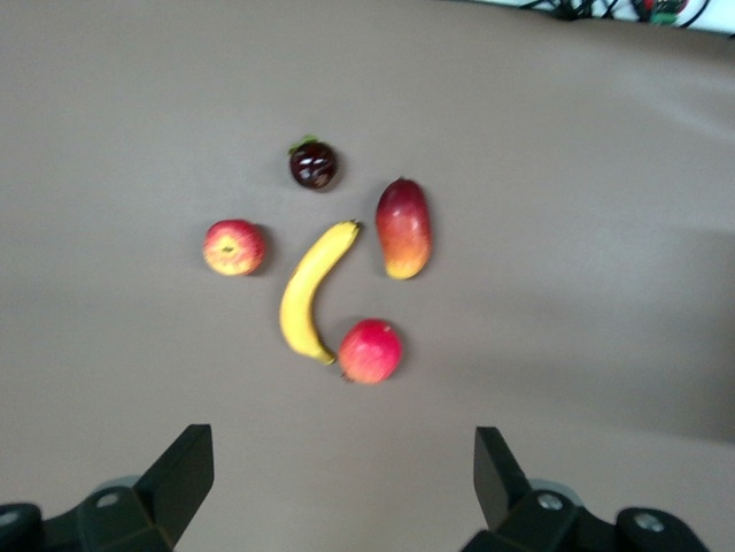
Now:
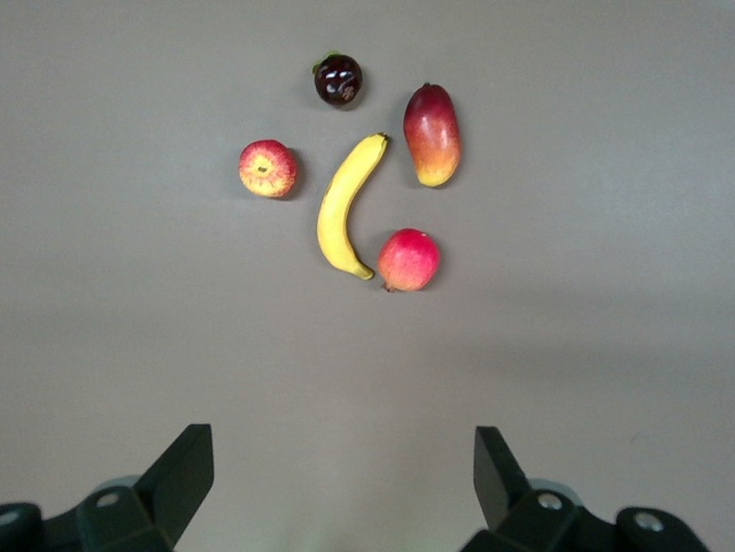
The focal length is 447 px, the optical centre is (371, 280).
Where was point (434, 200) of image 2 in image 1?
[402, 291]
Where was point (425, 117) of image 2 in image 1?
[397, 213]
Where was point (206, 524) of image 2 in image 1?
out of view
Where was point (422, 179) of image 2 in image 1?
[390, 272]
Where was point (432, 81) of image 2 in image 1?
[408, 173]
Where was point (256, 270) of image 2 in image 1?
[215, 345]
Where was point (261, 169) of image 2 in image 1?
[226, 250]
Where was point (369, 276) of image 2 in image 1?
[330, 361]
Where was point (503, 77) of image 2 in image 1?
[480, 175]
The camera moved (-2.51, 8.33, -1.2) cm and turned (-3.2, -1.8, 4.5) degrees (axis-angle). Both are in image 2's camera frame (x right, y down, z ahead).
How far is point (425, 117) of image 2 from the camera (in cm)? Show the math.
Match in image 1: (397, 213)
Lens distortion: small
Corrected for the turn = (397, 213) rotated by (3.2, 1.8, -4.5) degrees = (405, 185)
Parallax in y = 185 - 117 = 68 px
Pixels from centre = 185 - 280 = -95 px
Depth = (focal length * move down - pixels from centre * move ahead) / parallax = (447 * 8.33 - (-95) * (-1.2)) / 68 = (3723.51 - 114) / 68 = 3609.51 / 68 = 53.1 cm
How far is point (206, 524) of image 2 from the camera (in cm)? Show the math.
Match in image 1: out of view, so can't triangulate
Depth by eye ≈ 70.3 cm
